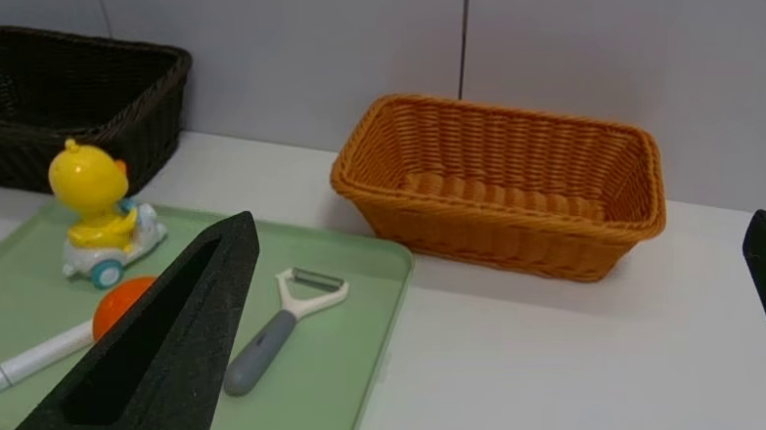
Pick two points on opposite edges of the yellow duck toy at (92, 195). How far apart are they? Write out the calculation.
Real span ≈ 8.9 cm
Edge pixels: (80, 144), (106, 247)
Apparent span = √((106 − 80)² + (247 − 144)²) = 106 px
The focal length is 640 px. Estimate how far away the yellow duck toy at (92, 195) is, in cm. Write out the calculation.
Distance from the camera = focal length × real span / apparent span = 640 × 8.9 / 106 = 53.7 cm
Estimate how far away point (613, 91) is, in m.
0.644
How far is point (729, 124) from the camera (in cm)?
64.3
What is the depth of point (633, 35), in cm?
60.5
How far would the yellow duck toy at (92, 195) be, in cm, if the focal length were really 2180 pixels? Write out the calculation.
Distance from the camera = focal length × real span / apparent span = 2180 × 8.9 / 106 = 183.0 cm
